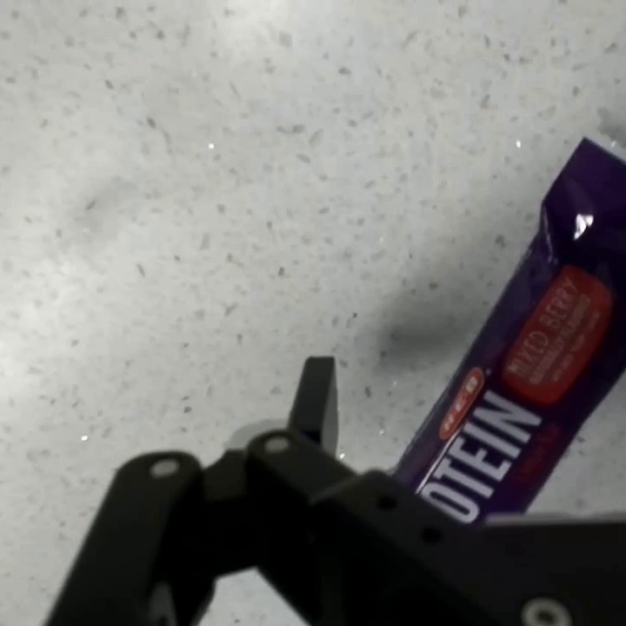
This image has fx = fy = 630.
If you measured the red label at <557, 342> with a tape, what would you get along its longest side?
36mm
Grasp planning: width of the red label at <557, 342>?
19mm
